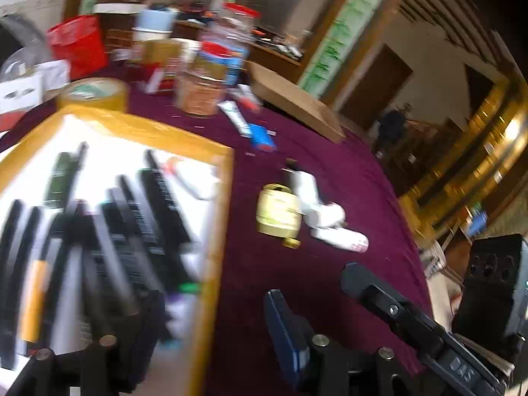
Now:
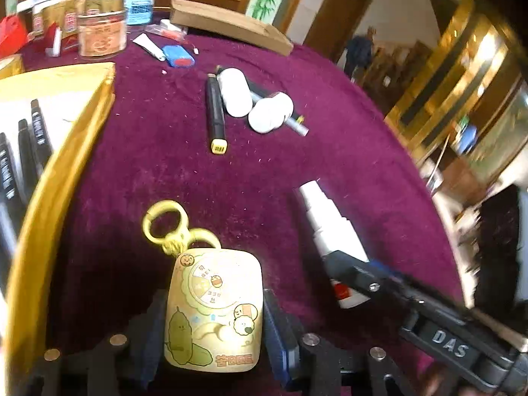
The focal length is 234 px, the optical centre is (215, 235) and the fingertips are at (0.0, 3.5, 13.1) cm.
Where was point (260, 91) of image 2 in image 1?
[322, 198]
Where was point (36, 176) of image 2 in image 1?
[179, 243]
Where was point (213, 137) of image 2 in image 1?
[289, 236]
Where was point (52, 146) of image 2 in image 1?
[184, 216]
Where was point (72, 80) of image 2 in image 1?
[190, 147]
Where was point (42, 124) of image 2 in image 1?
[168, 187]
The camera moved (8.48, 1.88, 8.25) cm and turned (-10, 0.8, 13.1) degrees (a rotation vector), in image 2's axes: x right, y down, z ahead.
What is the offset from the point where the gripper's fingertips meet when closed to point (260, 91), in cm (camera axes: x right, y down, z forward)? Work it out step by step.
In image 1: (322, 198)
Lens distortion: too large to triangulate
Estimated depth ≈ 25.9 cm
Right of the camera ≈ 6.0 cm
Down from the camera ≈ -18.8 cm
From the fingertips = (right, down, depth) − fingertips = (6.0, -18.8, 25.9) − (0.0, 3.5, 13.1) = (6.0, -22.3, 12.8) cm
Is that point where the fingertips would close? no
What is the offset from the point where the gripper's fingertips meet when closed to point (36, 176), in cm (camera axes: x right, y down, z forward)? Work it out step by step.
In image 1: (179, 243)
Lens distortion: too large to triangulate
Estimated depth ≈ 12.2 cm
Right of the camera ≈ -12.2 cm
Down from the camera ≈ -4.1 cm
From the fingertips = (right, down, depth) − fingertips = (-12.2, -4.1, 12.2) − (0.0, 3.5, 13.1) = (-12.2, -7.6, -0.9) cm
Is that point where the fingertips would close? no
